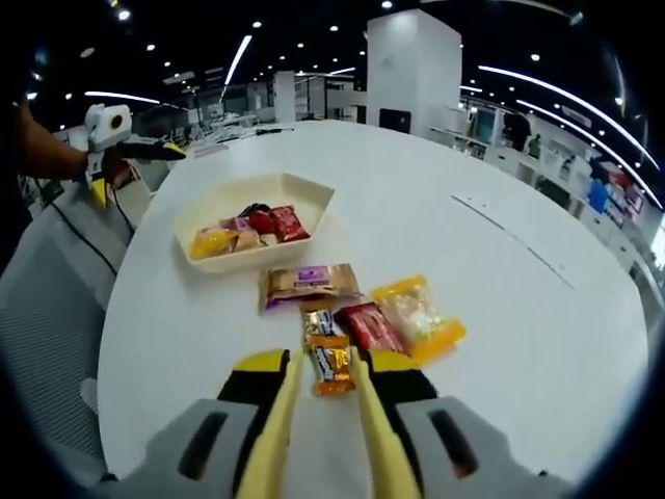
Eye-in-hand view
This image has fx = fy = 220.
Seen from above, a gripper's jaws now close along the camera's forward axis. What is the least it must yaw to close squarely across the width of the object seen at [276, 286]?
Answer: 4 degrees
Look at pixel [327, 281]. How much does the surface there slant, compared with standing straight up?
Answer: 78 degrees
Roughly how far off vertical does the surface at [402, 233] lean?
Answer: 90 degrees
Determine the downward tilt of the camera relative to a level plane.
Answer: 38 degrees
